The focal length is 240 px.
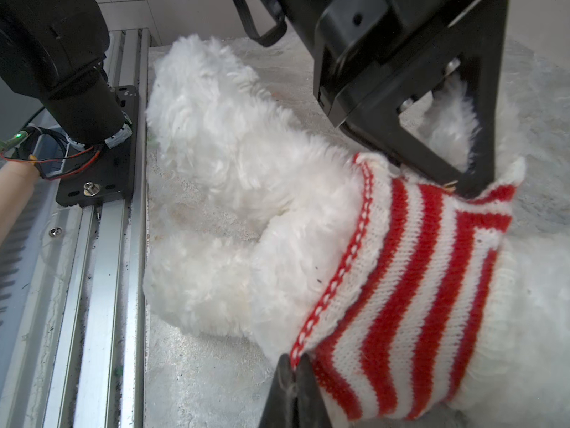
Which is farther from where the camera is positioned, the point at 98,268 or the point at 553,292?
the point at 98,268

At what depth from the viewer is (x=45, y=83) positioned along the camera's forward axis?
0.223 m

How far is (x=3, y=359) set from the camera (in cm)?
17.8

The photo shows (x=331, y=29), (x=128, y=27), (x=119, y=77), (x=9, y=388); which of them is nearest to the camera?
(x=331, y=29)

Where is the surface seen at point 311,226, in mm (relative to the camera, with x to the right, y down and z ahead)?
(10, 5, 94)

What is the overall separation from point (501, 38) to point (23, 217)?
0.388 meters

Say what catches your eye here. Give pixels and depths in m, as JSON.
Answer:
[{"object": "red-and-white striped knit sweater", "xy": [414, 289], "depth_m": 0.089}]

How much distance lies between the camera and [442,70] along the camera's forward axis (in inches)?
4.10

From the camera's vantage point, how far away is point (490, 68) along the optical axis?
0.341 feet

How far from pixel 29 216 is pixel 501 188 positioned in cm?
39.0

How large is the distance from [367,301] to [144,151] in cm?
32.0

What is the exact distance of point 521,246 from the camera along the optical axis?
108 mm

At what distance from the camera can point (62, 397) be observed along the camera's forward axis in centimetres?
16.6

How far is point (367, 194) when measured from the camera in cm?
9.2

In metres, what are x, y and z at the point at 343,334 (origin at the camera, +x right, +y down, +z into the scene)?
(0.022, 0.042, 0.087)

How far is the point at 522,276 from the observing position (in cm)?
9.7

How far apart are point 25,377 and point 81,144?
0.223 meters

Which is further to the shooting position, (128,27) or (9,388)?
(128,27)
